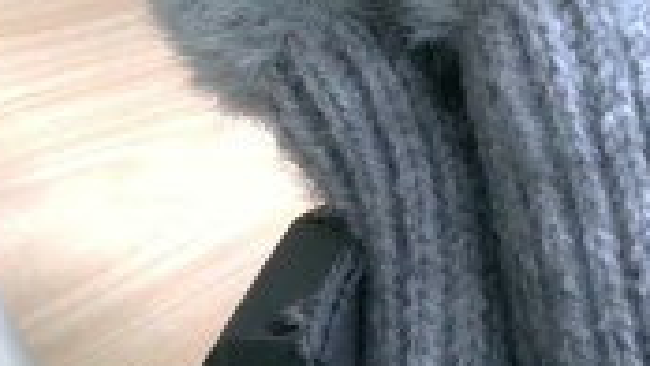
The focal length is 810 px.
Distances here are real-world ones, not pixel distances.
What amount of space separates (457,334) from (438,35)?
3.1cm

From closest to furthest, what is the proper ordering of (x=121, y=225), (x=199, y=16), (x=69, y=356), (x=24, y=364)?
(x=199, y=16), (x=24, y=364), (x=69, y=356), (x=121, y=225)

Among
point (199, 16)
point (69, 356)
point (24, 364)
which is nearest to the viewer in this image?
point (199, 16)

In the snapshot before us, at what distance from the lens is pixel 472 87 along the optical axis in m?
0.082

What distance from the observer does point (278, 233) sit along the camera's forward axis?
300 mm

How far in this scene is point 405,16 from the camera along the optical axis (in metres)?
0.088

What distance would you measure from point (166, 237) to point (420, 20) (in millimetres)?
211

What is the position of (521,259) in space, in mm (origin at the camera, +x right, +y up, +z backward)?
(19, -8, -78)

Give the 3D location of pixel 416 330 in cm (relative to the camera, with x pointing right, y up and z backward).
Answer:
(0.9, -1.5, -8.2)

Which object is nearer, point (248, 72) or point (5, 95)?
point (248, 72)

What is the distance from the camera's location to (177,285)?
0.278 meters

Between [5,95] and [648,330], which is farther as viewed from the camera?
[5,95]

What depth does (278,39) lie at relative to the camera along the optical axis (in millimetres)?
90

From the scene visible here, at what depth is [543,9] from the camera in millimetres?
78

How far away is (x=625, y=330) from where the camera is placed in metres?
0.071

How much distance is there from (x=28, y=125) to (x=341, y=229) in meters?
0.224

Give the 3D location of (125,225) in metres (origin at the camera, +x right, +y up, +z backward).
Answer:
(-0.063, -0.014, -0.283)

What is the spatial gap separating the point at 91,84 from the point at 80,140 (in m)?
0.024

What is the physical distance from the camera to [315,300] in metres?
0.076

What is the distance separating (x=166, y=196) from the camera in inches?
11.56

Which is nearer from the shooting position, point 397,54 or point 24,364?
point 397,54

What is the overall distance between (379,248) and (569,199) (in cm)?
2.1
